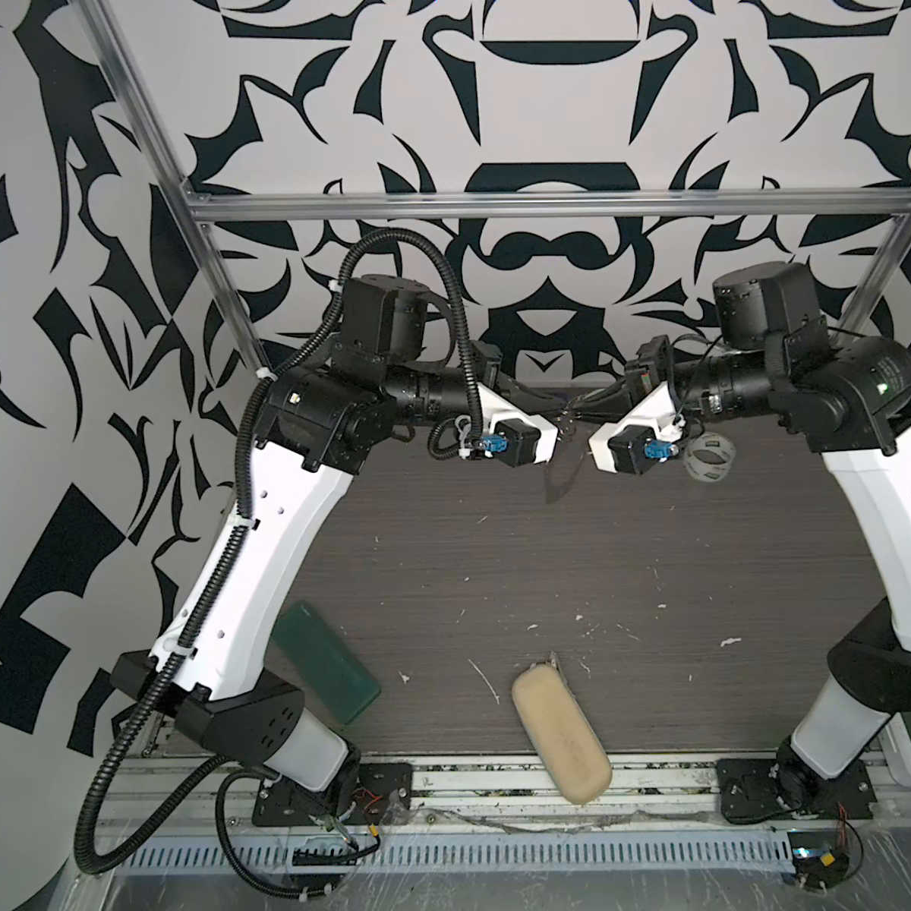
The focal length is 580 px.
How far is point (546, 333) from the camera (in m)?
1.181
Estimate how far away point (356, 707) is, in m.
0.816
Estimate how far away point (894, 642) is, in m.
0.487
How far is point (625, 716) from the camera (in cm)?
81.9
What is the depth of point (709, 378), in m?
0.483
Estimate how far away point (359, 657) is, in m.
0.872
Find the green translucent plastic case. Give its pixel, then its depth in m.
(327, 661), 0.853 m
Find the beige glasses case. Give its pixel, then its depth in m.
(561, 732), 0.766 m
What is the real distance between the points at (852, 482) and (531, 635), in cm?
58.6
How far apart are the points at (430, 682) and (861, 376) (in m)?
0.710
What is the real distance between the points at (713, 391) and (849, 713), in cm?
35.0
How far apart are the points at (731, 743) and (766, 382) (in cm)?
58.7
